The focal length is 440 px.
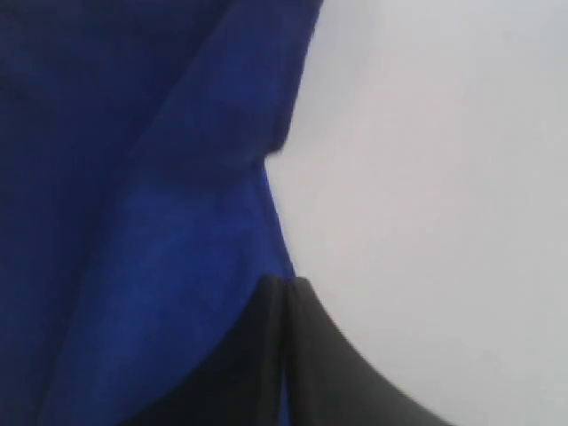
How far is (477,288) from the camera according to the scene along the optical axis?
0.197m

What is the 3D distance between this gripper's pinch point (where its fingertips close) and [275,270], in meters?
0.072

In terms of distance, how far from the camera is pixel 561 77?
19.5 centimetres

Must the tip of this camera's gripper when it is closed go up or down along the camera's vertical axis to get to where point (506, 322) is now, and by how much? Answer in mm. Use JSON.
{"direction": "down", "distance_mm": 26}

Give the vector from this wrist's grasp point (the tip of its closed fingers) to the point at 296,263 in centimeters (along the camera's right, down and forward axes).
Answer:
(0.7, -0.2, 7.2)

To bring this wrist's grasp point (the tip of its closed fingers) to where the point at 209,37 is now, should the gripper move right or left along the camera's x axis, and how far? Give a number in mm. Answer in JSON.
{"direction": "left", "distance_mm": 30}

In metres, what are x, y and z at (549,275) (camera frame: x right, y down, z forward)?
(0.120, 0.037, 0.199)

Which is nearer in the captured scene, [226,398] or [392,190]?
[226,398]

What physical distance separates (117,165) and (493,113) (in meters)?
0.166

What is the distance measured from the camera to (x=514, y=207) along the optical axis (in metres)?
0.196

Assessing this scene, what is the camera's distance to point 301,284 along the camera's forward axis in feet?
0.361

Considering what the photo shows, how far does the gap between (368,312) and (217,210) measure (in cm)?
8.1

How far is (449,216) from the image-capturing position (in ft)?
0.638

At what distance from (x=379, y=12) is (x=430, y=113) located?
0.048 metres

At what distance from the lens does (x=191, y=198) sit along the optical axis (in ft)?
0.636

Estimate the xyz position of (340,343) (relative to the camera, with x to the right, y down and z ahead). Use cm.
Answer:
(1.1, 2.8, 8.4)

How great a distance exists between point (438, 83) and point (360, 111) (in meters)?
0.036

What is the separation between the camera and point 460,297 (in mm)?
197

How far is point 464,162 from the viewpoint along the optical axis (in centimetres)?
19.4

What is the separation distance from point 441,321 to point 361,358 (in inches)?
5.27

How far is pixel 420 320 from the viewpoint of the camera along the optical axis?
196 mm

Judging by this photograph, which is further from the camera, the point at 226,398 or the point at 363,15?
the point at 363,15

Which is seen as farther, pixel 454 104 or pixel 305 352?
pixel 454 104

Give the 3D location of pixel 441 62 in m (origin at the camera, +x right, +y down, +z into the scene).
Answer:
(0.069, -0.057, 0.191)

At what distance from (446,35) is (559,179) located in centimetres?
8.1
